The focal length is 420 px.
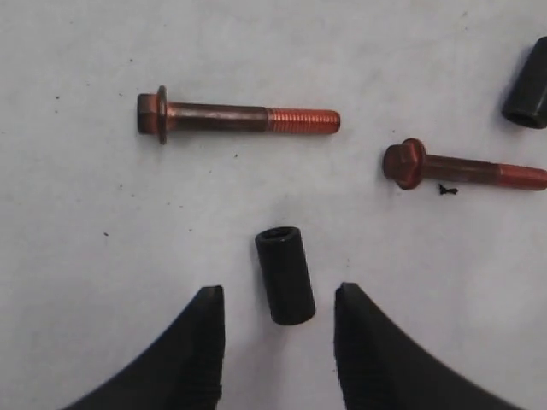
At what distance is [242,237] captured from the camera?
17.3 centimetres

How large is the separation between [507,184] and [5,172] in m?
0.200

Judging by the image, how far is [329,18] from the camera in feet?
0.546

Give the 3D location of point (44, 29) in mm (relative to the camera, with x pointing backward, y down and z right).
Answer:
(-149, -56, -82)

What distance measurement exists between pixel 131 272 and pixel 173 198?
0.034 m

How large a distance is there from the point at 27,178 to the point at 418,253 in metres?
0.162

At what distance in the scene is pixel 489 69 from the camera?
18.2cm

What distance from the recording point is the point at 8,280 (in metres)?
0.159

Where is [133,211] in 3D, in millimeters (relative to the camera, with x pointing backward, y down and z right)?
(-164, 10, -56)

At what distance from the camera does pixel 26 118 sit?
0.500 feet

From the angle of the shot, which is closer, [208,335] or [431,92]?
[208,335]

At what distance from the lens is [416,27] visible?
0.173 metres

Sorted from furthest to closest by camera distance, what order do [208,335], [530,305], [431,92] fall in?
1. [530,305]
2. [431,92]
3. [208,335]

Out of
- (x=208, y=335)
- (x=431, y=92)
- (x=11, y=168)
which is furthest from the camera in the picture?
(x=431, y=92)

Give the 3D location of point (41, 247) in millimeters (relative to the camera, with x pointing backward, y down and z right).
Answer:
(-160, 23, -89)

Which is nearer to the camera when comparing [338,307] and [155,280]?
[338,307]

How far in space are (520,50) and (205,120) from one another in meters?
0.139

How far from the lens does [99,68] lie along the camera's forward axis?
154 millimetres

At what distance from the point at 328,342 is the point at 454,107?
0.382 ft

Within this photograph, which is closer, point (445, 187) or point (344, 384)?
point (344, 384)

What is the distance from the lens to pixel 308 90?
16.9 cm

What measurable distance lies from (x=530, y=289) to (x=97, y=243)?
0.195 meters

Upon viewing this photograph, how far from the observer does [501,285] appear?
19.8 centimetres
